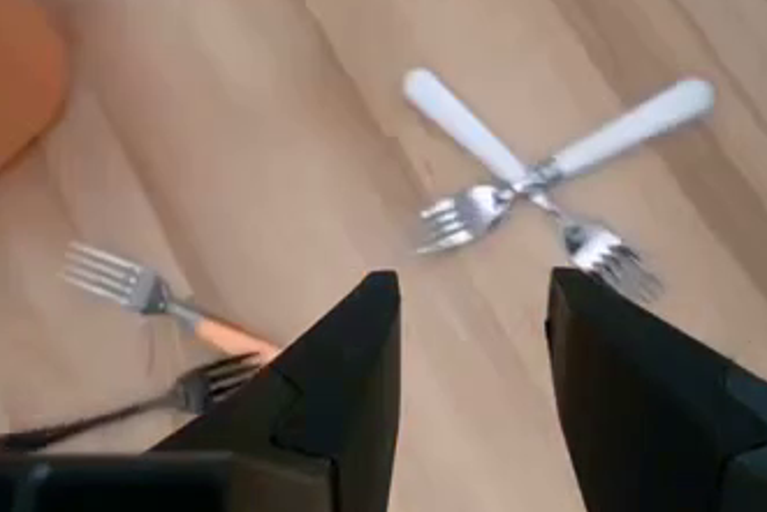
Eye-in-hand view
How far is the handle at pixel (429, 96) beyond where the jaws currently end, along the gripper axis?
Options: 17.4 centimeters | 29.1 centimeters
29.1 centimeters
how far do I still have to push forward to be even with the orange-handled fork at pixel (100, 272)
Options: 19.6 centimeters | 43.4 centimeters | 13.2 centimeters | 29.2 centimeters
29.2 centimeters
What is the lateral distance, with direction, from the gripper tips to the handle at pixel (429, 96)?
left by 0.1 centimeters
how far is the orange-handled fork at pixel (100, 272) off the gripper centerline, left or right?
Options: left by 19.2 centimeters | right by 19.2 centimeters
left by 19.2 centimeters
